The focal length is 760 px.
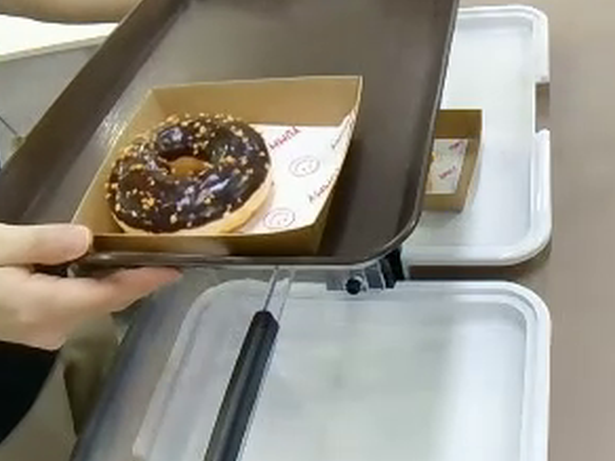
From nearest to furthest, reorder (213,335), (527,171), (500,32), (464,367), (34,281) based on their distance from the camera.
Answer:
(34,281), (464,367), (213,335), (527,171), (500,32)

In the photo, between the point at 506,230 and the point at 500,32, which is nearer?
the point at 506,230

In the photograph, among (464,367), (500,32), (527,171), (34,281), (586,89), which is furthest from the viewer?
(500,32)

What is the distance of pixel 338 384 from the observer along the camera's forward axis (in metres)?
0.580

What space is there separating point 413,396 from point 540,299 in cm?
12.4

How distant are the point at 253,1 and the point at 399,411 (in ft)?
1.241

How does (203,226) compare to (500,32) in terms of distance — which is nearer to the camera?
(203,226)

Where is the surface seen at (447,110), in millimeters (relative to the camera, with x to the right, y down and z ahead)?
(142, -124, 767)

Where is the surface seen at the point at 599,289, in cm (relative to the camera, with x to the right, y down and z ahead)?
(23.9, 4.8, 59.4)

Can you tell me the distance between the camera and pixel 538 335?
546 mm

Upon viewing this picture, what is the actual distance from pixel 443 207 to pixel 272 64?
21.5 centimetres

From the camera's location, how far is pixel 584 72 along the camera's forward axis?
823 millimetres

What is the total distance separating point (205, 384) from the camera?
0.594m

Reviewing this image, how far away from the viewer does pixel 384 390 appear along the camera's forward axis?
56.6 cm

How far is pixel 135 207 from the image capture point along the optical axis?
41.1cm

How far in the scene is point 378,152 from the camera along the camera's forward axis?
0.462 m

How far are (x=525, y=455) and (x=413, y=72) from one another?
10.75 inches

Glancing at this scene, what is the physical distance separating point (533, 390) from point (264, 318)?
0.234 m

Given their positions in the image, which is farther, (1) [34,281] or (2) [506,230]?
(2) [506,230]

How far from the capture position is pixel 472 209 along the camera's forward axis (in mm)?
685

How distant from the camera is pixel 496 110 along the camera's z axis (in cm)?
79.3

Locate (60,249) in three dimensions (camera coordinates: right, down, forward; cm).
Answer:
(-12.9, 0.9, 38.4)

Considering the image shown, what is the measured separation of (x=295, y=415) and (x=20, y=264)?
26.3 centimetres
